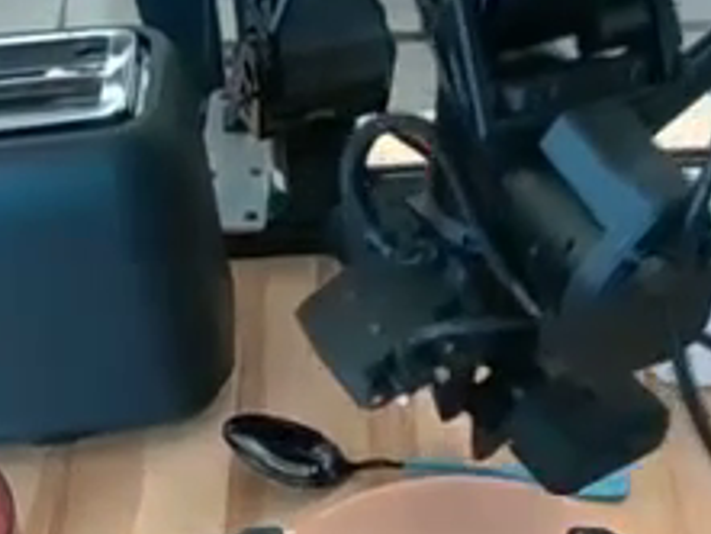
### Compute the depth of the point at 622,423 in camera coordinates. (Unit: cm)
40.5 cm

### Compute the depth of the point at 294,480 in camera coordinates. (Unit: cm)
53.0 cm

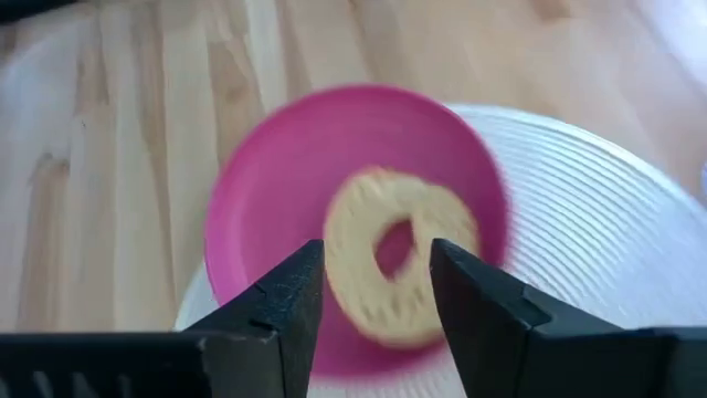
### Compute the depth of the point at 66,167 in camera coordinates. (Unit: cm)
30.3 cm

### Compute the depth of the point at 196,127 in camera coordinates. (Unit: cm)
30.0 cm

